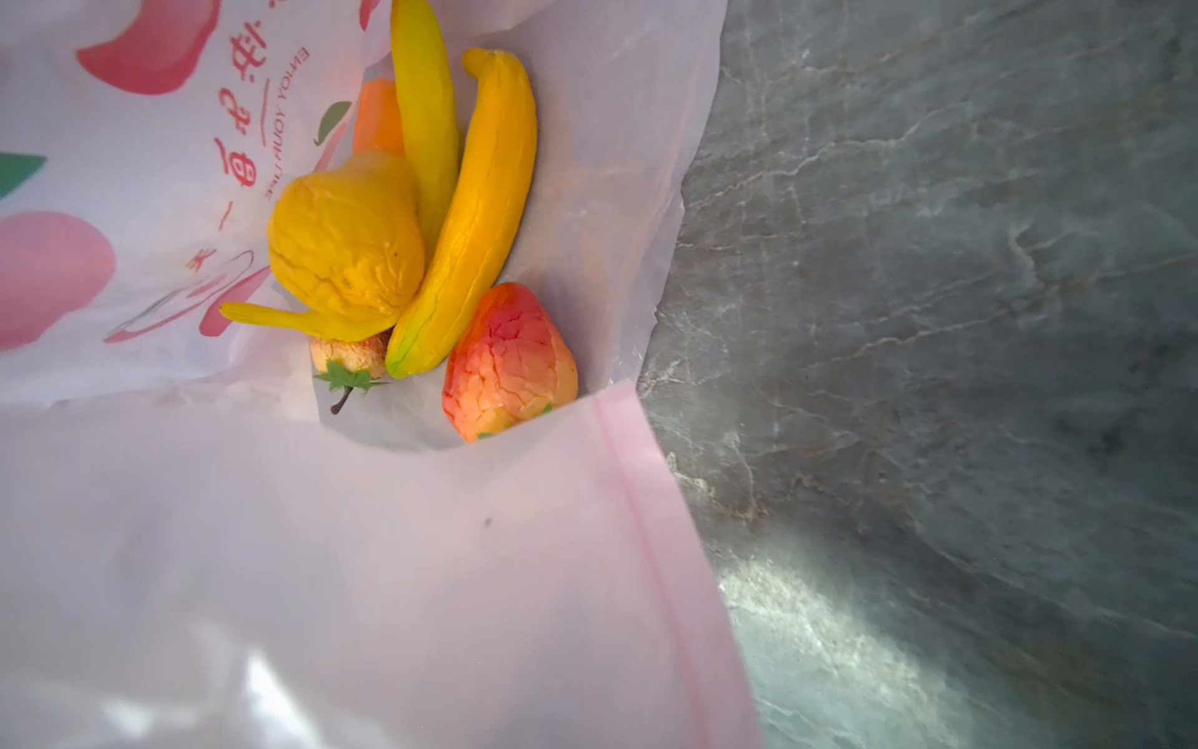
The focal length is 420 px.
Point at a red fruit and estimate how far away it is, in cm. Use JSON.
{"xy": [509, 362], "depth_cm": 15.7}
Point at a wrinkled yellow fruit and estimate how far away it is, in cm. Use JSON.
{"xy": [347, 239], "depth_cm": 17.5}
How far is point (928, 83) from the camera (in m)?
0.115
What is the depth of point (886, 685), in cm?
11.3
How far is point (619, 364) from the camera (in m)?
0.173
